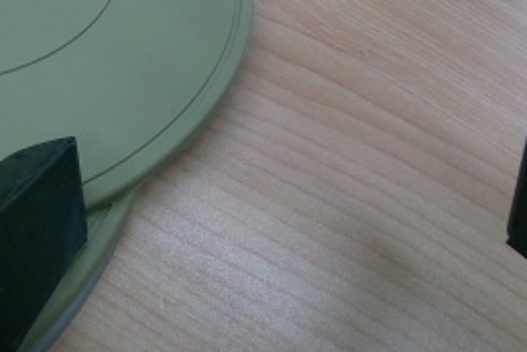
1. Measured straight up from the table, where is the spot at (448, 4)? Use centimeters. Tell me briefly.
Its height is 0.0 centimeters.
